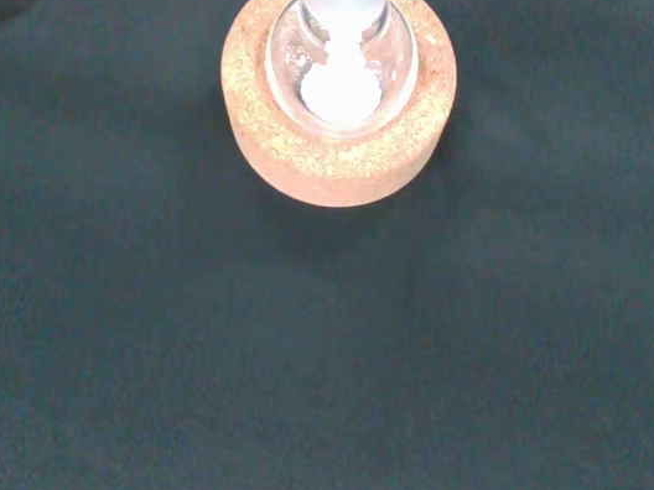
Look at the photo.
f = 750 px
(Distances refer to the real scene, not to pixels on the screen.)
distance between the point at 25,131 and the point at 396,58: 13.4 centimeters
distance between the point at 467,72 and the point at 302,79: 7.7 centimeters
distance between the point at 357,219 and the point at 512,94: 7.8 centimeters
